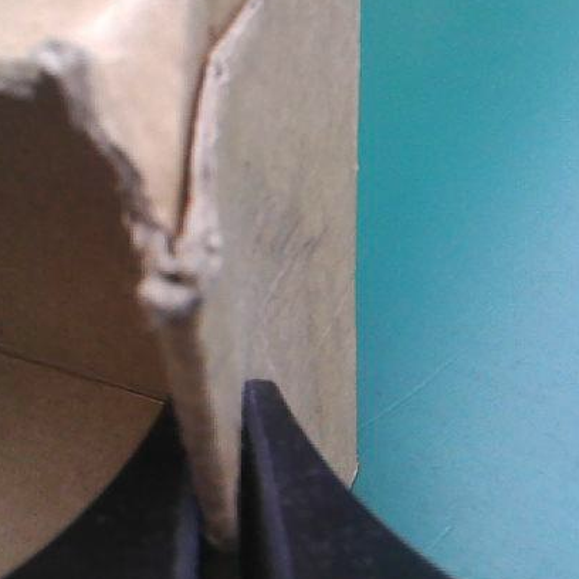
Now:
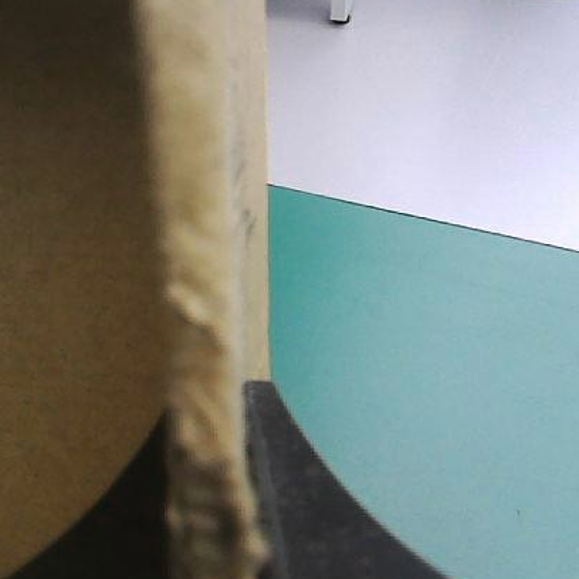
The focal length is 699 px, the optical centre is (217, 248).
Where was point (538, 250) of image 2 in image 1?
out of view
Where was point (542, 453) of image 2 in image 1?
out of view
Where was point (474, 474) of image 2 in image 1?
out of view
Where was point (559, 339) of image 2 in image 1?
out of view
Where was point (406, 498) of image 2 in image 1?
[480, 219]
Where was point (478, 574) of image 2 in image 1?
out of view
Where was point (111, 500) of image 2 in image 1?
on the gripper
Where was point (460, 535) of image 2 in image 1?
[560, 274]
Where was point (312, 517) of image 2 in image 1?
on the gripper
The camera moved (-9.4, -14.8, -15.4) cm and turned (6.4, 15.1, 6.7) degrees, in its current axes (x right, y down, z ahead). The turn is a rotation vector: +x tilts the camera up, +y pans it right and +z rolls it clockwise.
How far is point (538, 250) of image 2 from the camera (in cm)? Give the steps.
In image 1: out of view, so can't triangulate
Estimated depth ≈ 55.8 cm
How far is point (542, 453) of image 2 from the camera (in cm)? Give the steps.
In image 1: out of view, so can't triangulate
Estimated depth ≈ 45.9 cm
